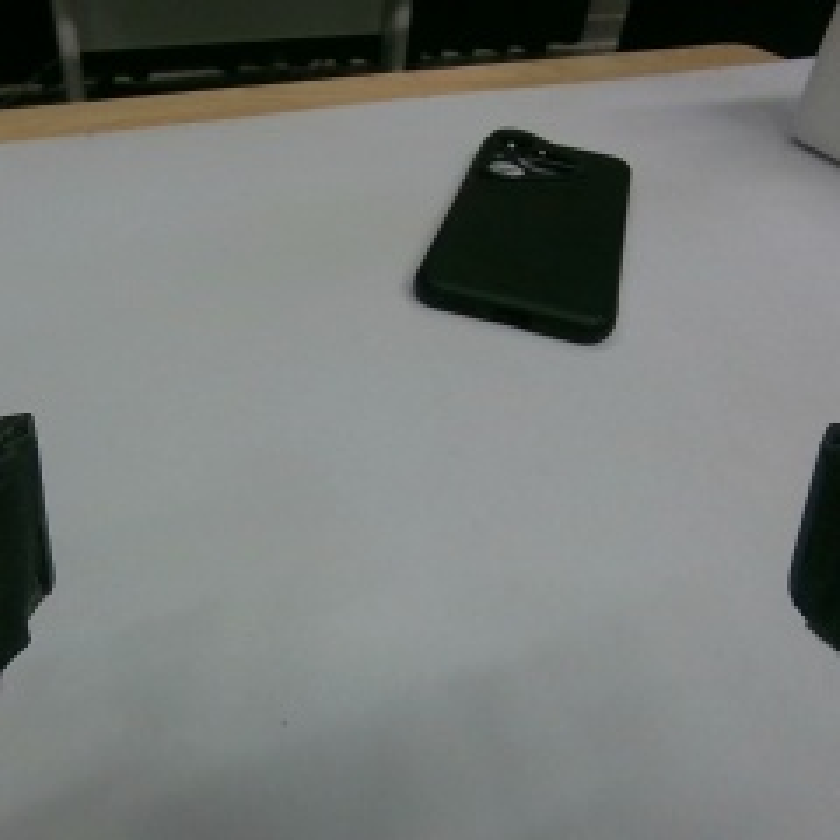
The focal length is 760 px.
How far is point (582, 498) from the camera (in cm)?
22.5
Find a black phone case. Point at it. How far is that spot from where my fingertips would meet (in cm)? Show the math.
Where the fingertips would meet: at (414, 471), depth: about 11.4 cm
Black phone case: at (523, 267), depth: about 30.2 cm
Ahead = object depth - fingertip depth = 30.2 - 11.4 = 18.8 cm
Right of the fingertips: about 5.9 cm
Down from the fingertips: about -6.8 cm
Straight-line distance = sqrt(ahead^2 + right^2 + down^2) = sqrt(18.8^2 + 5.9^2 + (-6.8)^2) = 20.8 cm
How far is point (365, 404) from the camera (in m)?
0.249
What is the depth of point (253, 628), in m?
0.185
